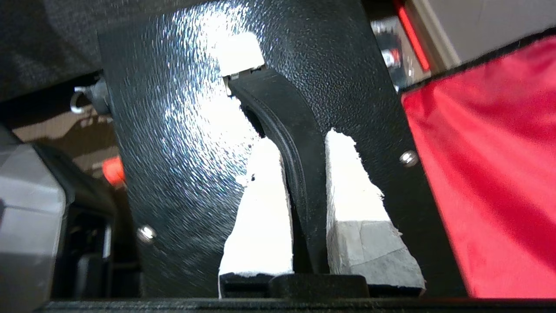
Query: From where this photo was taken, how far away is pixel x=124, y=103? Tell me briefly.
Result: Roughly 13.8 centimetres.
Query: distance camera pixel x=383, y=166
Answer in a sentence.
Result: It's about 12.6 centimetres away.
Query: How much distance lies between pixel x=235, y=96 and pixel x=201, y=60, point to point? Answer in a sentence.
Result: My estimate is 2.6 centimetres.
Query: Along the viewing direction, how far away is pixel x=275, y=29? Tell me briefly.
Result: Roughly 13.9 centimetres from the viewpoint.
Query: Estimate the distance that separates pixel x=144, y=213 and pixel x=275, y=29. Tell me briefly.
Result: Approximately 10.7 centimetres.
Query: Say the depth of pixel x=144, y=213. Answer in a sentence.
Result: I'd say 12.9 centimetres.
